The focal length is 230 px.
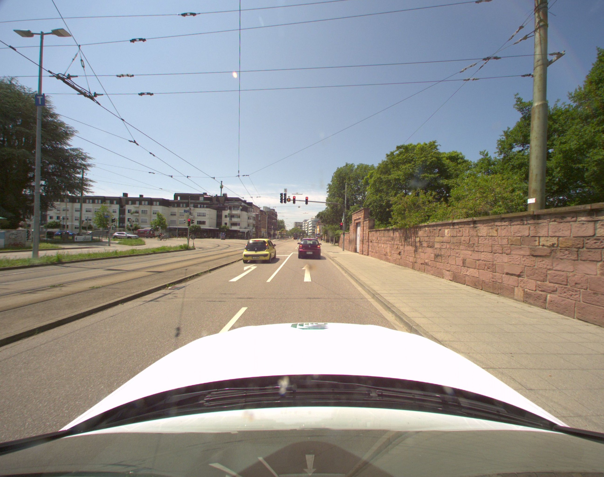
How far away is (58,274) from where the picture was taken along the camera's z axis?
815cm

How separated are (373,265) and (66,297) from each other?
34.8 ft

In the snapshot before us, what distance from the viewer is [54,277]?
7.40 meters

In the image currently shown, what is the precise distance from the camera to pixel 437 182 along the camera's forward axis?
21.2 metres

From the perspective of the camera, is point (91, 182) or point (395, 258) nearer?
point (395, 258)

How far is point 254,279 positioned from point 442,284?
20.1 feet

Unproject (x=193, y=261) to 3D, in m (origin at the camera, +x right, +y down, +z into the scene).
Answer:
(-6.44, 1.40, 12.98)

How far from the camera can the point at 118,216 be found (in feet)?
238

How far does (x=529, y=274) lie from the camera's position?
4747 mm

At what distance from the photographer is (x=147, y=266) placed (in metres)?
10.6

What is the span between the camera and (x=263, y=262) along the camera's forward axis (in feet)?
44.5

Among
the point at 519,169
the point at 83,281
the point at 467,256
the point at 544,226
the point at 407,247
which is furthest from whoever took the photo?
the point at 519,169

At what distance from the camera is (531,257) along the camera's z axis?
15.4 feet

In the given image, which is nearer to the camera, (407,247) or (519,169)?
(407,247)

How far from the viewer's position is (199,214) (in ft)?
249

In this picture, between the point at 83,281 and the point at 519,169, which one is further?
the point at 519,169

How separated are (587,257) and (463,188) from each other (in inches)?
251

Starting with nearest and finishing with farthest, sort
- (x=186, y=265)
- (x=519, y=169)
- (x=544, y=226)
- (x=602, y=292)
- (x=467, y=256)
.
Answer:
(x=602, y=292), (x=544, y=226), (x=467, y=256), (x=186, y=265), (x=519, y=169)

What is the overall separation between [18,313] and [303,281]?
6.47 meters

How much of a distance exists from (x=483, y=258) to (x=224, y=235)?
7275 centimetres

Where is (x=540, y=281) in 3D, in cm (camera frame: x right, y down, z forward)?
(468, 89, 452)

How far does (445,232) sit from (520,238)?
2709mm

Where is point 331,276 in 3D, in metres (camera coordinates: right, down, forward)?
(0.97, 1.50, 8.71)
